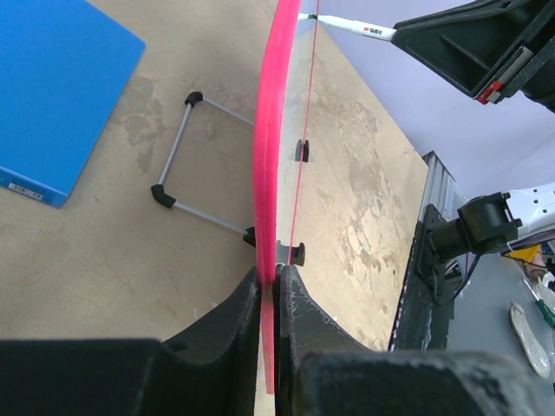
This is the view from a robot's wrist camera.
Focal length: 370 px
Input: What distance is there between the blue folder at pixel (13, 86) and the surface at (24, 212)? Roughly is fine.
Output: About 96 millimetres
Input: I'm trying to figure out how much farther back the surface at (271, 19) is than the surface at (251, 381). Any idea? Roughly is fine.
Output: About 512 millimetres
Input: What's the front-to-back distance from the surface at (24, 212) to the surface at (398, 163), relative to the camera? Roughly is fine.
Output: About 461 millimetres
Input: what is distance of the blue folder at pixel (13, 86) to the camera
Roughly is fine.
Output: About 285 millimetres
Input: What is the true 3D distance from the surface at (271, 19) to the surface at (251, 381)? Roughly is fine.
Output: About 630 millimetres
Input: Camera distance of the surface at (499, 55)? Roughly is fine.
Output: About 278 millimetres
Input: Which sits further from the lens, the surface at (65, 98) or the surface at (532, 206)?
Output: The surface at (532, 206)
